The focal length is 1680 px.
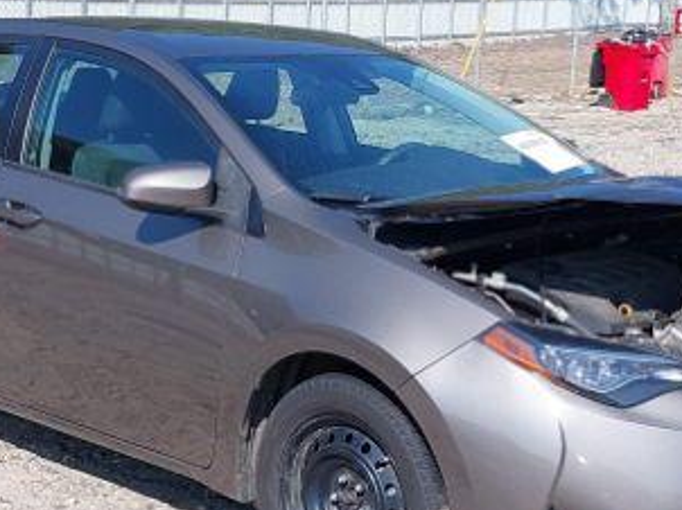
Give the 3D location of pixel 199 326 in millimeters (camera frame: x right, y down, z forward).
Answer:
(-418, 210, 4979)

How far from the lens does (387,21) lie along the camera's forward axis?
33.4 meters

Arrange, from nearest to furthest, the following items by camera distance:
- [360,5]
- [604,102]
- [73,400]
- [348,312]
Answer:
[348,312], [73,400], [604,102], [360,5]

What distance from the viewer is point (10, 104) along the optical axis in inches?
227

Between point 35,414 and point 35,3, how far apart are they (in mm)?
23606

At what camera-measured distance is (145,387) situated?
5.17 m

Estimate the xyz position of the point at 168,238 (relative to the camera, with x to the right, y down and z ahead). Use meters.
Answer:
(-0.52, -0.05, 5.10)

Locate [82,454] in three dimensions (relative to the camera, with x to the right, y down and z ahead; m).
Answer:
(-0.96, 0.74, 6.21)

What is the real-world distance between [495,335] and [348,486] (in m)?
0.65

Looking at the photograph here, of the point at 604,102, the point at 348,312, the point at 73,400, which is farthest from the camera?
the point at 604,102

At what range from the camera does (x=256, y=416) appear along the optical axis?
194 inches

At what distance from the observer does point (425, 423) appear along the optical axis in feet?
14.5

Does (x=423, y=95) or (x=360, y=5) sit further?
(x=360, y=5)

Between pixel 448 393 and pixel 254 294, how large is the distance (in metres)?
0.75

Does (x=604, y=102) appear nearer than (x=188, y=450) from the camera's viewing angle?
No

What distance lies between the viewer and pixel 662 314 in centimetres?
507

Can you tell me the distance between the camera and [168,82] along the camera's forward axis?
5.33 meters

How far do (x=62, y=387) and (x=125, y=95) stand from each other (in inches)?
38.1

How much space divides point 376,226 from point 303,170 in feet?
1.52

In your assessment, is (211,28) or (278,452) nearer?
(278,452)

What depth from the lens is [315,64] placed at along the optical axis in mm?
5742

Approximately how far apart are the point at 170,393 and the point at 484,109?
1.75 metres

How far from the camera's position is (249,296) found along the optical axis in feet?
15.9
